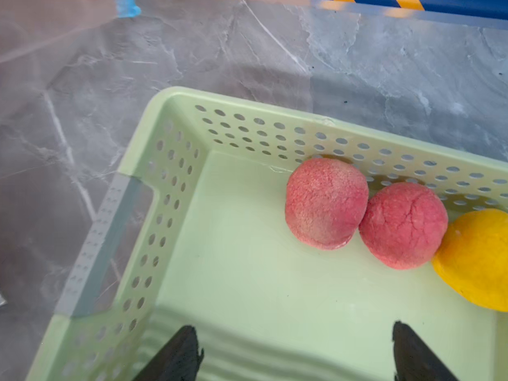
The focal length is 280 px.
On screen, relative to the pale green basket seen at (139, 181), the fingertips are lower.
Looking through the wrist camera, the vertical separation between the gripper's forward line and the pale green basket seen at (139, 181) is 0.7 cm up.
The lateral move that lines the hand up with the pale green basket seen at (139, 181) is 10.5 cm to the left.
